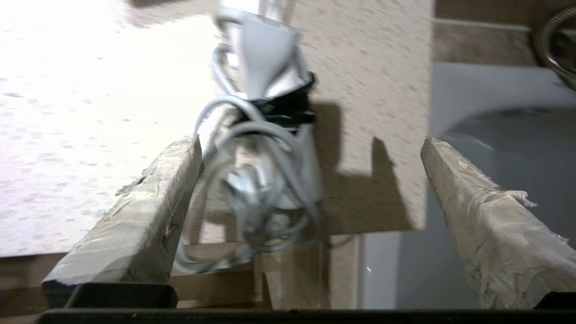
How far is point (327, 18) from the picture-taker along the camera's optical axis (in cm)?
21.7

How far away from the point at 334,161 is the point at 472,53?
0.405 meters

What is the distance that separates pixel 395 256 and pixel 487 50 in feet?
1.225

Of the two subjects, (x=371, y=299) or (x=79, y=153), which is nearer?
(x=79, y=153)

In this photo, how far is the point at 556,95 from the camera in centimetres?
46.6

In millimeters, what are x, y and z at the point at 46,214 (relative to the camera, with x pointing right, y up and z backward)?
(-169, -38, -198)

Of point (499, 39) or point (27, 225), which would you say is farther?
point (499, 39)

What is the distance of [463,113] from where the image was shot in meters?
0.467

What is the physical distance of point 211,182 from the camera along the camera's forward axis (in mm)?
213

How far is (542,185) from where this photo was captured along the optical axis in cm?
72.2

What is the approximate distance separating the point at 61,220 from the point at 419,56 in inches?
11.66

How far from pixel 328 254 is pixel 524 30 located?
49.1 cm

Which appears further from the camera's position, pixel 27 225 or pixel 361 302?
pixel 361 302

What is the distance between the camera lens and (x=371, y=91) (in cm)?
23.0

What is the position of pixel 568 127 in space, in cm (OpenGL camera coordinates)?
(56.5, 6.7, -57.4)

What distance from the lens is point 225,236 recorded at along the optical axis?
0.216m

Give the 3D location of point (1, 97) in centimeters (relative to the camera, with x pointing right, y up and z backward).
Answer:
(-18.9, 4.1, -18.8)

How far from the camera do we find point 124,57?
0.200m

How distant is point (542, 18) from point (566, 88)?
126mm

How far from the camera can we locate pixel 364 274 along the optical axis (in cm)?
45.6

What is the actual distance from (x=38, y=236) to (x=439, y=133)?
505 millimetres
